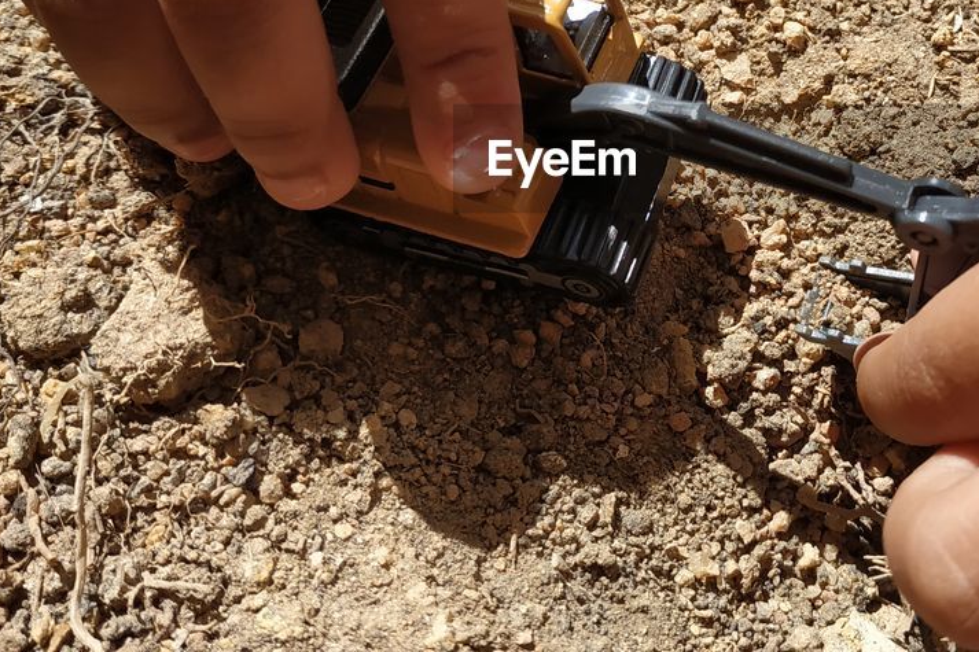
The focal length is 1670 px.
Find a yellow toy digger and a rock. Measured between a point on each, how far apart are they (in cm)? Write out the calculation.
Yellow toy digger: at (604, 113), depth ~ 17.7 cm
Rock: at (164, 338), depth ~ 19.0 cm
Difference across the image ~ 5.7 cm
Depth difference = 19.0 - 17.7 = 1.3 cm
Total distance = sqrt(difference across the image**2 + depth difference**2) = sqrt(5.7**2 + 1.3**2) = 5.8 cm
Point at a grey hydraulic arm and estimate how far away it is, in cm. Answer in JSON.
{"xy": [794, 170], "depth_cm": 17.2}
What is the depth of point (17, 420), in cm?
18.7
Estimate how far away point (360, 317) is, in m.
0.198
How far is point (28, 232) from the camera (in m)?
0.196
